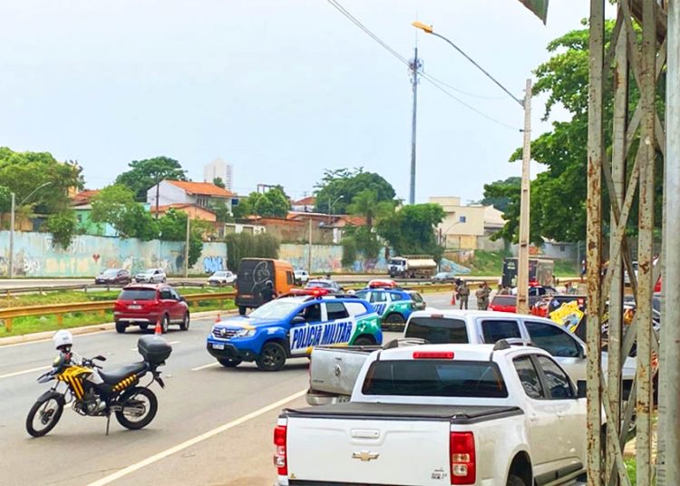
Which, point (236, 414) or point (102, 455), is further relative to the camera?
point (236, 414)

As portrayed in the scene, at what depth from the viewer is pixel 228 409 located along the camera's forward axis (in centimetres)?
1661

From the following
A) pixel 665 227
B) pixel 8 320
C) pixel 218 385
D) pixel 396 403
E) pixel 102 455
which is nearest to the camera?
pixel 665 227

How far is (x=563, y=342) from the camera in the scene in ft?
51.5

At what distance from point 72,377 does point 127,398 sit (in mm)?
897

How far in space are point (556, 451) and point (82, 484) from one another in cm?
493

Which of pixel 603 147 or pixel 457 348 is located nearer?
pixel 603 147

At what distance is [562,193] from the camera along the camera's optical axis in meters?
36.5

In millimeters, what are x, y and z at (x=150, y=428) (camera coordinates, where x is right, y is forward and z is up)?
(-2676, 14578, -2625)

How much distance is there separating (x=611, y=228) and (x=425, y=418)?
2.03 meters

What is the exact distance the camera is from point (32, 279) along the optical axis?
69562mm

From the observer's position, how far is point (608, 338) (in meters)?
6.81

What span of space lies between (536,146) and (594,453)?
32.8 metres

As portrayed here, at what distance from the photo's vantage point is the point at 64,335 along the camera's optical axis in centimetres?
1377

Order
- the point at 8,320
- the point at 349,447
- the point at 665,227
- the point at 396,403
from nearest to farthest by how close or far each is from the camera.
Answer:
the point at 665,227
the point at 349,447
the point at 396,403
the point at 8,320

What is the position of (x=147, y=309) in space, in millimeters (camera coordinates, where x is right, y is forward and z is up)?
(-6151, 32875, -2128)

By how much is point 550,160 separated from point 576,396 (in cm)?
2887

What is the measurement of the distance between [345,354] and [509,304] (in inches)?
946

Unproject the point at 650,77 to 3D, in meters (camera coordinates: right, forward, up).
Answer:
(1.95, 6.45, 1.04)

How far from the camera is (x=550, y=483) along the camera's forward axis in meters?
9.11

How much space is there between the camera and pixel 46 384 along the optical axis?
18.6m

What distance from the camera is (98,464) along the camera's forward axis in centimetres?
1192

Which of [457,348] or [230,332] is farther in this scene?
[230,332]
